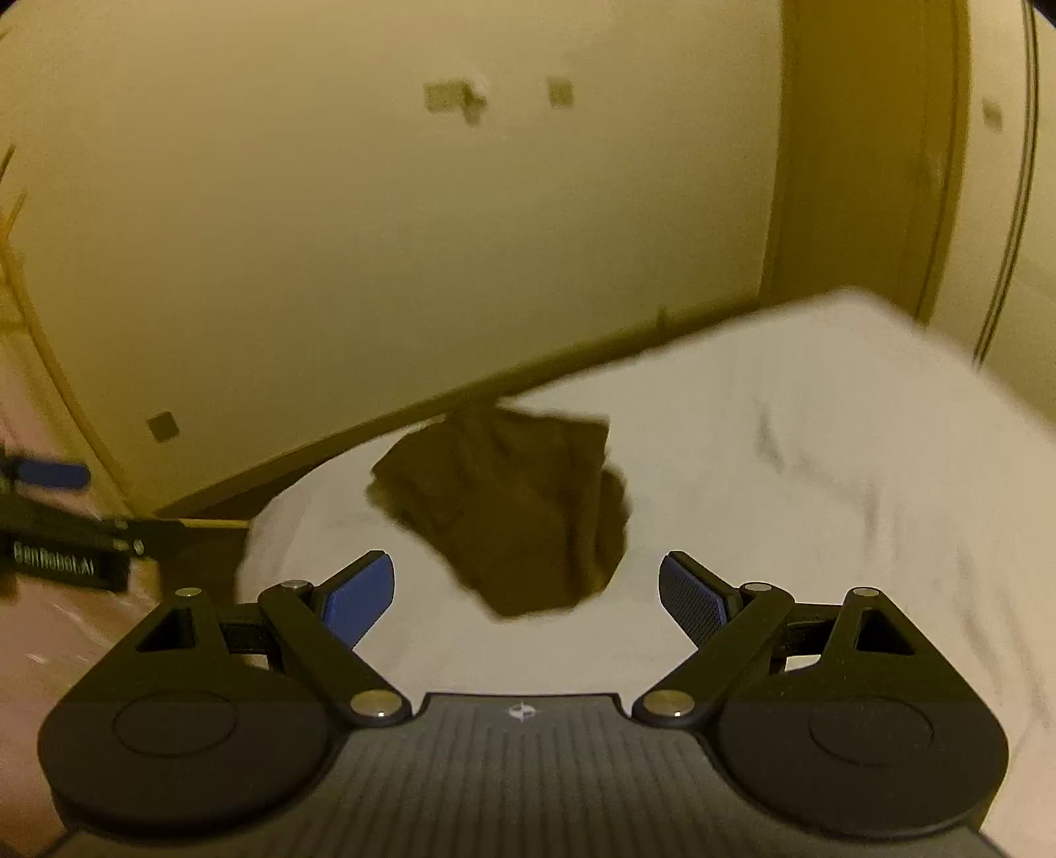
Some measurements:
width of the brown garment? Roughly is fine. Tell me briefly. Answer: About 25 centimetres.
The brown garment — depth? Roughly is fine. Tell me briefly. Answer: Approximately 52 centimetres.
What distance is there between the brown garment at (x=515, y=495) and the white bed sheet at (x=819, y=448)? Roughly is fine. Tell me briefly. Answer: Roughly 43 centimetres in a straight line.
